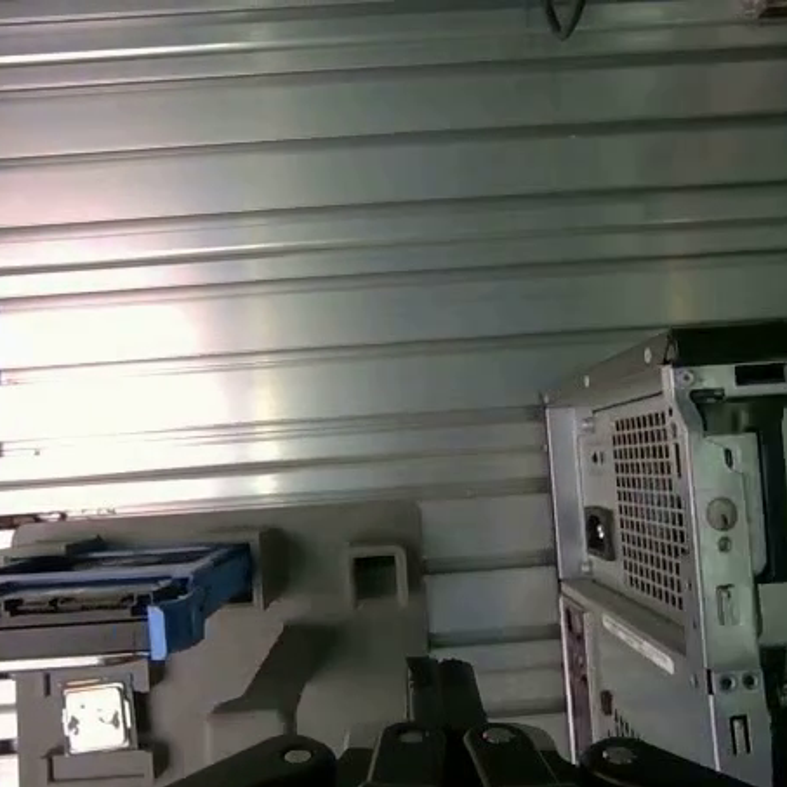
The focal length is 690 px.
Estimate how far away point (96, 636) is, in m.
0.215
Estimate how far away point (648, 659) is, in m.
0.243
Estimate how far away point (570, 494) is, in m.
0.361
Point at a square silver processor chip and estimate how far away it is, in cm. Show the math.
Location: (94, 704)
Opposite edges: (98, 681), (98, 751)
Apparent size = 751 - 681 = 70 px
Real size ≈ 3.5 cm
Depth = focal length · real size / apparent size = 690 · 3.5 / 70 = 34.5 cm
